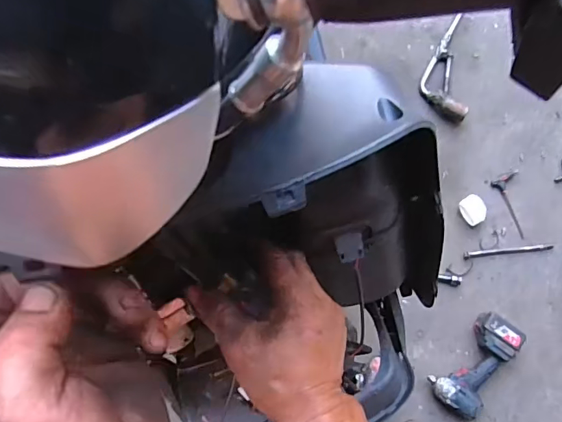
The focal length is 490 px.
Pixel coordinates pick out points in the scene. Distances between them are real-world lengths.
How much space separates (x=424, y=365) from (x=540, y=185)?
0.549m

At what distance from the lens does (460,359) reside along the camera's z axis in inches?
43.26

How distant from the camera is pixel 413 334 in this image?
111.5 cm

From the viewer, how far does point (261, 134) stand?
0.945 ft

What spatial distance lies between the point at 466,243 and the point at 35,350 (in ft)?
3.518

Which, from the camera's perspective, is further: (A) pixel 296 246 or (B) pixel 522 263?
(B) pixel 522 263

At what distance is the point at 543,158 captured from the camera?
117.0 centimetres

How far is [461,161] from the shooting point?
3.903ft

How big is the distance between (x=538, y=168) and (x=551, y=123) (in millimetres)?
115

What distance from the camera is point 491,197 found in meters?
1.166

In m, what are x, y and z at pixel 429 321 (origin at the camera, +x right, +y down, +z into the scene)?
(0.361, 0.267, 1.109)

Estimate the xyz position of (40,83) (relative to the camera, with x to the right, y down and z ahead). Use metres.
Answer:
(-0.055, -0.029, 0.138)

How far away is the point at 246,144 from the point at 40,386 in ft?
0.501

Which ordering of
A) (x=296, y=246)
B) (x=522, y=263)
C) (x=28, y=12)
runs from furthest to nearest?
(x=522, y=263) > (x=296, y=246) > (x=28, y=12)

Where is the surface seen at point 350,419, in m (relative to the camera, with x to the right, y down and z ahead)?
(0.047, 0.140, 0.308)

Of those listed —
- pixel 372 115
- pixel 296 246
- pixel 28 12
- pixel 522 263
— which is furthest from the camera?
pixel 522 263

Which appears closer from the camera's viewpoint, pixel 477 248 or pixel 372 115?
pixel 372 115

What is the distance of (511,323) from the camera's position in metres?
1.078

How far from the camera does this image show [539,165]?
3.839ft

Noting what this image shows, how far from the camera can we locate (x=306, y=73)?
300mm

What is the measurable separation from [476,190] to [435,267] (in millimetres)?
818

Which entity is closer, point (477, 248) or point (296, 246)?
point (296, 246)

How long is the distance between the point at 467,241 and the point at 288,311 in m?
0.938
